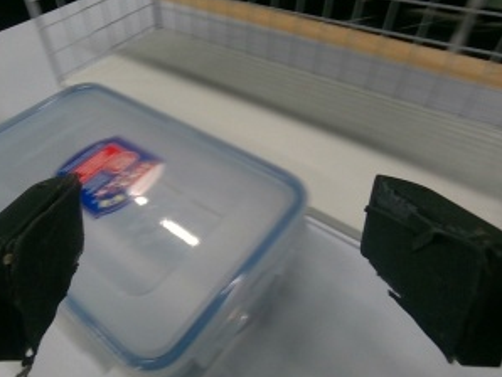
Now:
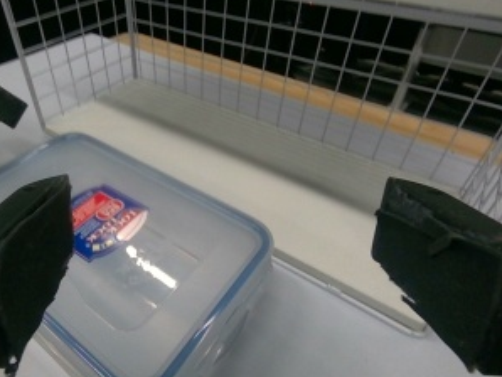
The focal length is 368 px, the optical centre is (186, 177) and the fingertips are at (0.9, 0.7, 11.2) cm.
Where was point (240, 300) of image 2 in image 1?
[267, 263]
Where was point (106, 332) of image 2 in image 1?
[112, 297]
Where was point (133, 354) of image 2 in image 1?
[143, 321]
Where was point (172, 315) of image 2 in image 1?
[188, 278]
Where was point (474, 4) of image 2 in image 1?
out of view
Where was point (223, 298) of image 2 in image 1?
[248, 261]
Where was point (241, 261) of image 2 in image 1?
[270, 219]
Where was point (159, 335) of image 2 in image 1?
[172, 300]
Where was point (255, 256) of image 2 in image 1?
[286, 214]
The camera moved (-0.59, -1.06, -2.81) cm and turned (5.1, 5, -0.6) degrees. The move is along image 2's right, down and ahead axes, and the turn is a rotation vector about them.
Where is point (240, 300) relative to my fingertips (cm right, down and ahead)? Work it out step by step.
In image 1: (267, 263)
Lens distortion: small
Corrected for the turn = (267, 263) rotated by (-5.1, -5, 0.6) degrees = (234, 297)
Parallax in x = 234 - 240 = -6 px, too small to triangulate
Depth ≈ 18.9 cm
Right of the camera = (x - centre x) * depth / focal length = (240 - 186) * 18.9 / 368 = 2.8 cm
Down from the camera = (y - centre y) * depth / focal length = (300 - 177) * 18.9 / 368 = 6.3 cm
From the fingertips = (right, down, depth) - fingertips = (2.8, 6.3, 18.9) - (0.9, 0.7, 11.2) = (1.9, 5.6, 7.7) cm
Would closing now pinch that exact spot? no
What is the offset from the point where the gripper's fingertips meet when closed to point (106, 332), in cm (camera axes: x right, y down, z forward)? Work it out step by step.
In image 1: (112, 297)
Lens distortion: small
Corrected for the turn = (112, 297) rotated by (-5.1, -5, 0.6) degrees = (73, 337)
Parallax in x = 73 - 106 = -33 px
Pixels from centre = 73 - 186 = -113 px
Depth = (focal length * move right - pixels from centre * move ahead) / parallax = (368 * (-0.59) - (-113) * (-2.81)) / (-33) = (-217.12 - 317.53) / (-33) = -534.65 / (-33) = 16.2 cm
Right of the camera = (x - centre x) * depth / focal length = (106 - 186) * 16.2 / 368 = -3.5 cm
Down from the camera = (y - centre y) * depth / focal length = (332 - 177) * 16.2 / 368 = 6.8 cm
From the fingertips = (right, down, depth) - fingertips = (-3.5, 6.8, 16.2) - (0.9, 0.7, 11.2) = (-4.4, 6.1, 5.0) cm
Would closing now pinch that exact spot? no
